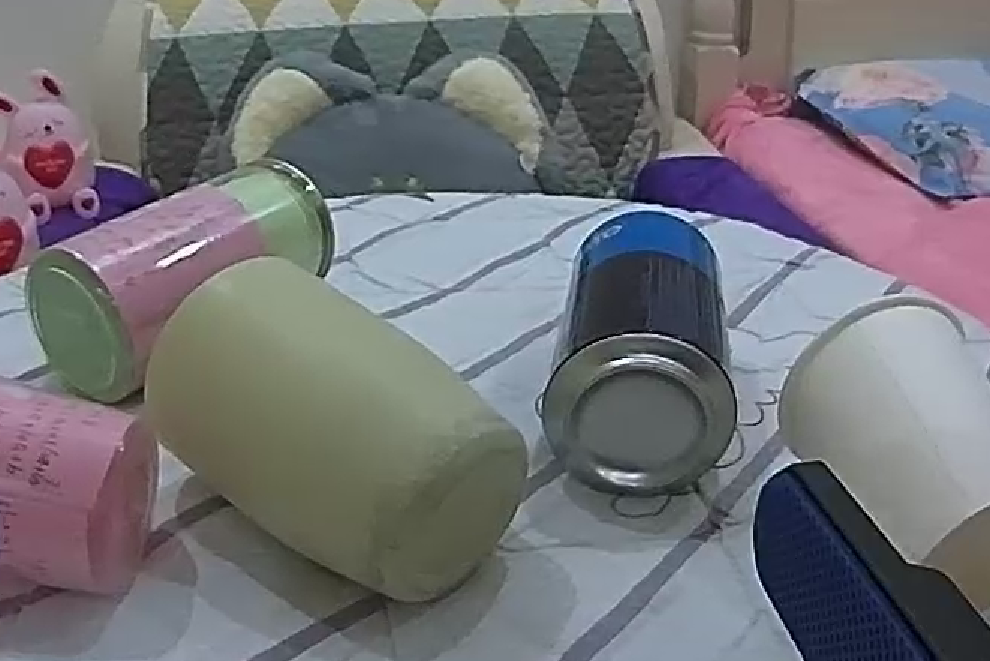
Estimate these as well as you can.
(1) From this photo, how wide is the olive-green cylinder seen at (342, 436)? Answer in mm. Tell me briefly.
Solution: 72 mm
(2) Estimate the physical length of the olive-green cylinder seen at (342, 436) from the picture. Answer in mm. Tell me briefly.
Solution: 119 mm, roughly.
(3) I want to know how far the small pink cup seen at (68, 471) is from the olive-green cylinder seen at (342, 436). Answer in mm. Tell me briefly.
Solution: It's about 76 mm.
